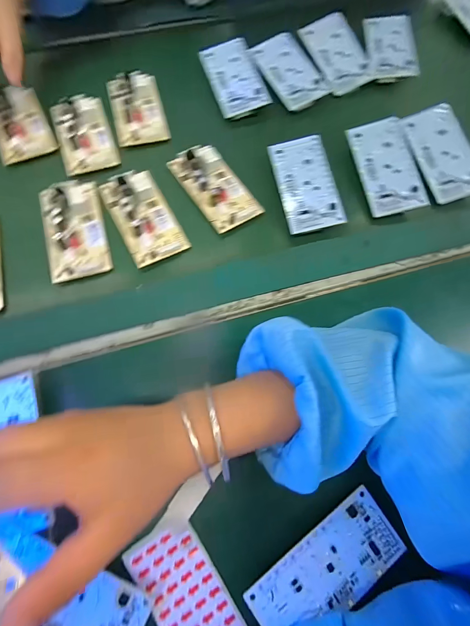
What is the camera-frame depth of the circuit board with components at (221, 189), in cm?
34.4
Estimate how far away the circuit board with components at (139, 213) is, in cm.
32.5
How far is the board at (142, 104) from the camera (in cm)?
38.2
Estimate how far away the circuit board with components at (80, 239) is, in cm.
32.0
